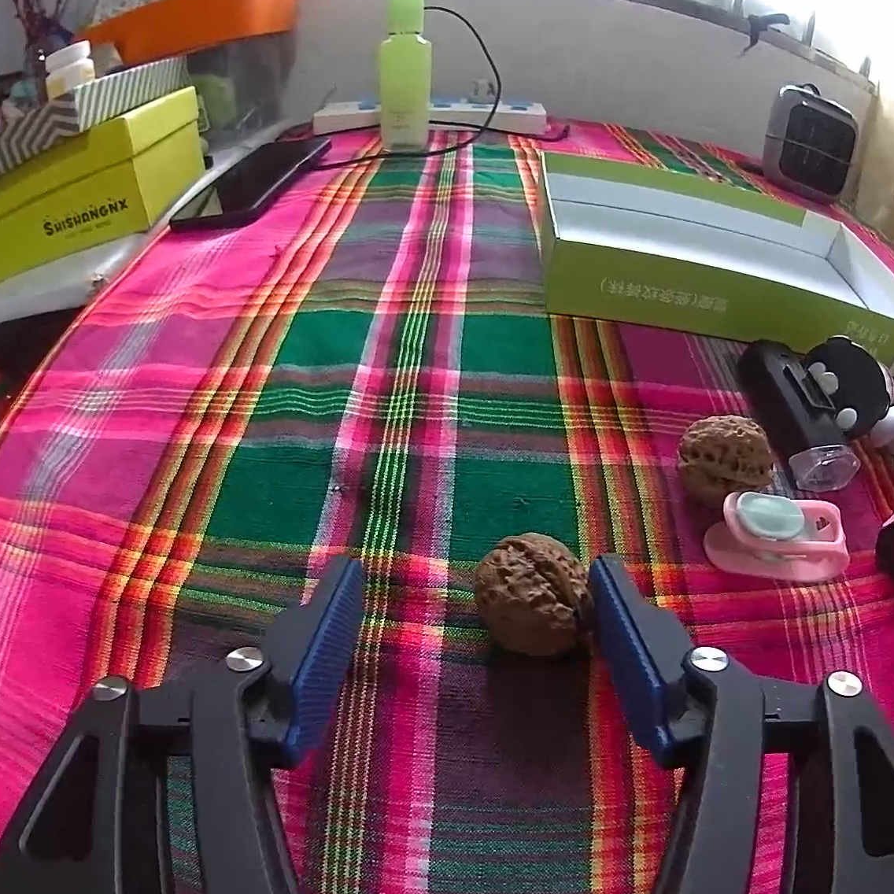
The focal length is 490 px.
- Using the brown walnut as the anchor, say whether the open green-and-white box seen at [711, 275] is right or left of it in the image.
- Right
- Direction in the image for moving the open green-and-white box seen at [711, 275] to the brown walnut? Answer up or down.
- Down
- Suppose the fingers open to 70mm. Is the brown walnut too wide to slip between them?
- No
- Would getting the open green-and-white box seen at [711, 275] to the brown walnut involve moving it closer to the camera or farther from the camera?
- Closer
